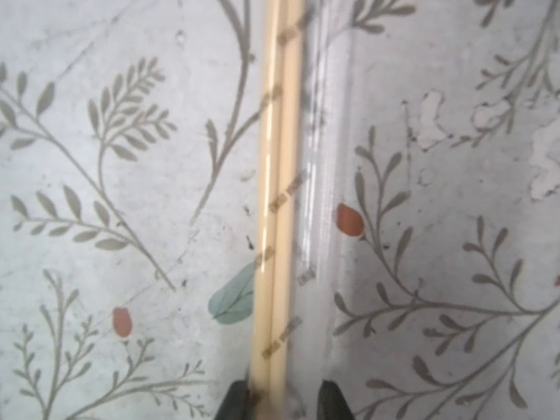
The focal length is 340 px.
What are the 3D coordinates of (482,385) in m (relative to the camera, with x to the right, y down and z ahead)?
(0.066, 0.053, 0.108)

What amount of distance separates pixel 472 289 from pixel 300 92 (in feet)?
0.25

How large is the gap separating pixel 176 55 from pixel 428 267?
0.09m

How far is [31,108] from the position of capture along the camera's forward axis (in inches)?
3.47

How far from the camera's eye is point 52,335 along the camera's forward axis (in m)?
0.10

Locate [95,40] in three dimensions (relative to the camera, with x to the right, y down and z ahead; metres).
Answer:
(-0.047, -0.040, 0.086)

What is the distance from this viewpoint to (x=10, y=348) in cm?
9.7

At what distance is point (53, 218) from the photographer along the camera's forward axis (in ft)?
0.30

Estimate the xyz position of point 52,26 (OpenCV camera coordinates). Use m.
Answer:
(-0.057, -0.043, 0.085)

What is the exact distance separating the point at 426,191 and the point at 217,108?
0.06m

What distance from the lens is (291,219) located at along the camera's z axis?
0.10 metres

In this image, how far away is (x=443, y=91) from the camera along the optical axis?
0.305ft

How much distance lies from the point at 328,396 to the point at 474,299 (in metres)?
0.05

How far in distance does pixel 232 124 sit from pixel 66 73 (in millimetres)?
44

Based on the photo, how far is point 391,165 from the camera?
9.5cm

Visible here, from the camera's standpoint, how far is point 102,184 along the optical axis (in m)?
0.09

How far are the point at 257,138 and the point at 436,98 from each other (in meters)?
0.05

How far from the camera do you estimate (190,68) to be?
88 mm
